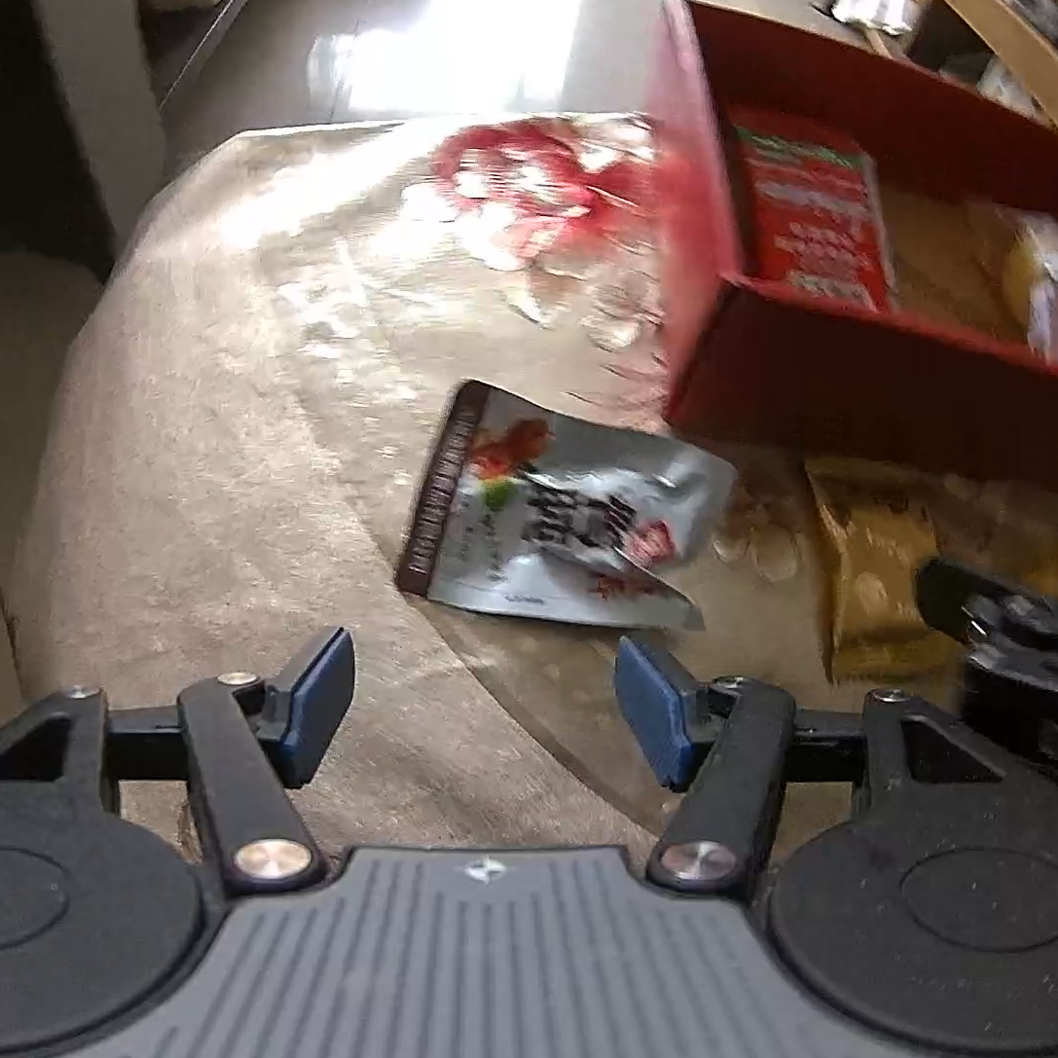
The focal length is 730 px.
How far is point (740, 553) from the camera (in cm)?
20.8
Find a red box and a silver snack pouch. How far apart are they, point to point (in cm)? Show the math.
Red box: pixel (772, 365), depth ≈ 18.9 cm
Silver snack pouch: pixel (539, 514), depth ≈ 19.7 cm
Gap in the image plane ≈ 7.7 cm
Depth gap = 19.7 − 18.9 = 0.8 cm
Distance = √(gap in the image plane² + depth gap²) = √(7.7² + 0.8²) = 7.7 cm
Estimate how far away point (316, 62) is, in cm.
77.2
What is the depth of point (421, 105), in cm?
73.8
